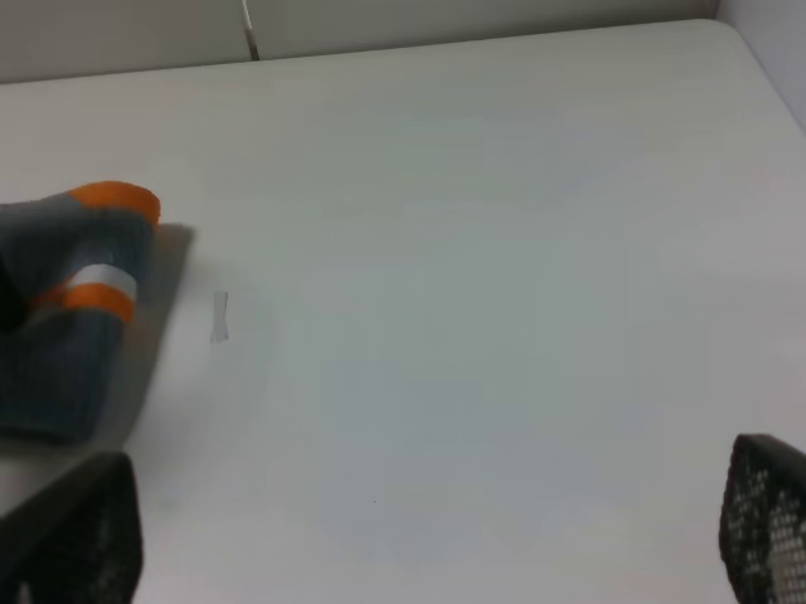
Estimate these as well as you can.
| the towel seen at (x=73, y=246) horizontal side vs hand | left |
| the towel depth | 45.7 cm |
